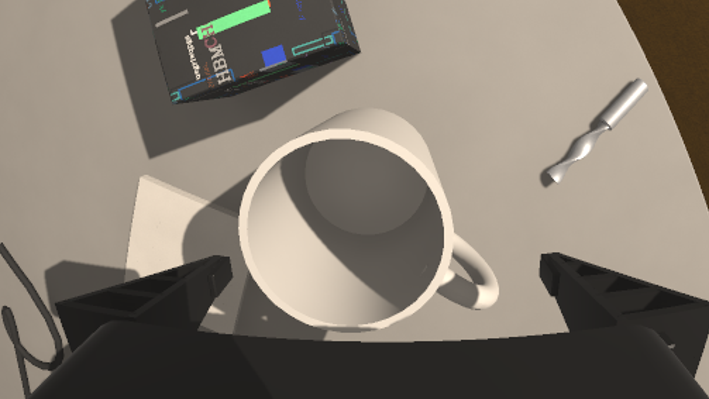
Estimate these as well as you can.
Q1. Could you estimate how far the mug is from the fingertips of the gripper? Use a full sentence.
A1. The distance from the fingertips to the mug is 106 mm.

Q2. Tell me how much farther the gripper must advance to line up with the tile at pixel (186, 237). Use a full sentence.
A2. The forward offset of the tile at pixel (186, 237) from the gripper's fingertips along the gripper's pointing direction is 95 mm.

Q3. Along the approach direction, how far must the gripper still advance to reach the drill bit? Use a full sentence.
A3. Along the gripper's pointing direction, the drill bit lies ahead of the fingertips by 102 mm.

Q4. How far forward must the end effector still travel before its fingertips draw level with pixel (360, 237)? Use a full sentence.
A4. Looking down the gripper's axis, the fingertips are behind pixel (360, 237) by 96 mm.

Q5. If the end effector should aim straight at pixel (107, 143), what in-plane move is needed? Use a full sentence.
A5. Aiming the tool tip at pixel (107, 143) without moving forward requires 174 mm to the left and 20 mm up.

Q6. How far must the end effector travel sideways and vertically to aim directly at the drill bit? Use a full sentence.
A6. To line the gripper up with the drill bit, it should move 112 mm to the right and 31 mm up.

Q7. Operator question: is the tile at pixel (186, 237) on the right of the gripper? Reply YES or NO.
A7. NO.

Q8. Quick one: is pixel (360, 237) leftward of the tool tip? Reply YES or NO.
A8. YES.

